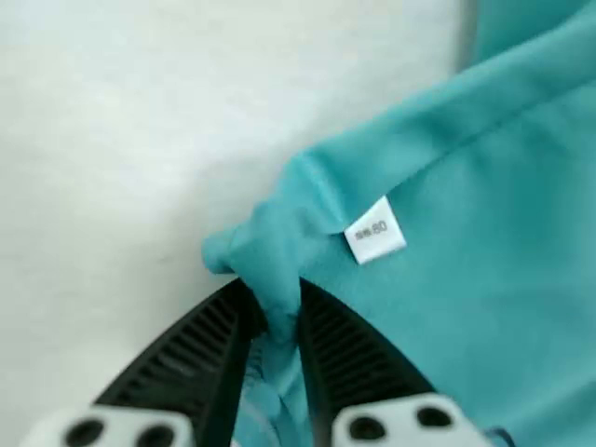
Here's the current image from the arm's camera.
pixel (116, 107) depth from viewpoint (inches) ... 4.4
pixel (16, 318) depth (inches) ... 5.7
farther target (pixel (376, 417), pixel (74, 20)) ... pixel (74, 20)
